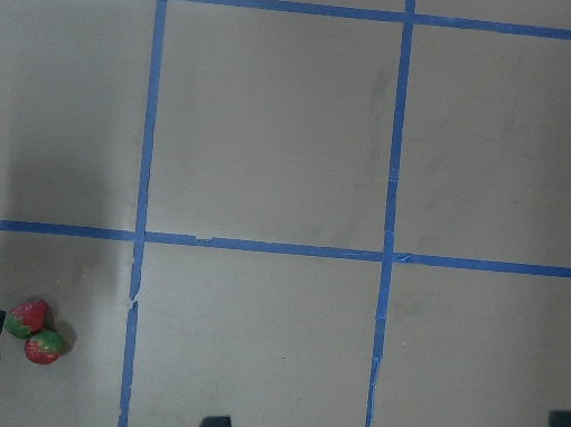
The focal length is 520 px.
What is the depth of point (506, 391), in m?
0.524
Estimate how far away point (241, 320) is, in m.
0.514
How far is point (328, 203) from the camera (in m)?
0.514
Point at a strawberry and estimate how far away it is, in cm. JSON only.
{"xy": [26, 319], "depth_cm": 48.0}
